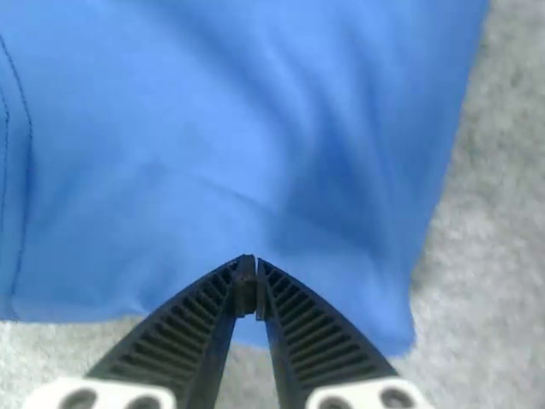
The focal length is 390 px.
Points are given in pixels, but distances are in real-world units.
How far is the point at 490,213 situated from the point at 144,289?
14.3cm

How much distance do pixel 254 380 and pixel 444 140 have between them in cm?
13.7

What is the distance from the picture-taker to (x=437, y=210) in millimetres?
153

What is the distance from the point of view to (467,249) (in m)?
0.16

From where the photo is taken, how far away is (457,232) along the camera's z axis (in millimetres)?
154

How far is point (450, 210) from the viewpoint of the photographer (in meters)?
0.15

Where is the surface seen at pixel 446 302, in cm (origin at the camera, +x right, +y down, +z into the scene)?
(7.4, 4.2, 16.5)

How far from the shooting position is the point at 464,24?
129 mm

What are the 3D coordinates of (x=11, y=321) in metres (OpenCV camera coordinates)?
(-0.122, 0.055, 0.184)

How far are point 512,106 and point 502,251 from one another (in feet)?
0.19

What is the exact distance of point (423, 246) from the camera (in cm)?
15.8

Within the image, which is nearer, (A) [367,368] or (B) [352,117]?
(A) [367,368]

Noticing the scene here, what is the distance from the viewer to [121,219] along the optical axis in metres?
0.16

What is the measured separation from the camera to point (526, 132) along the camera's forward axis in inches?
5.49

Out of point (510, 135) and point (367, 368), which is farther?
point (510, 135)

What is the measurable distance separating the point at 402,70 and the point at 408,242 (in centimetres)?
6.7

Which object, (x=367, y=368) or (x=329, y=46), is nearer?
(x=367, y=368)

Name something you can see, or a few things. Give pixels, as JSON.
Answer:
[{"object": "blue shirt", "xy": [239, 127]}]
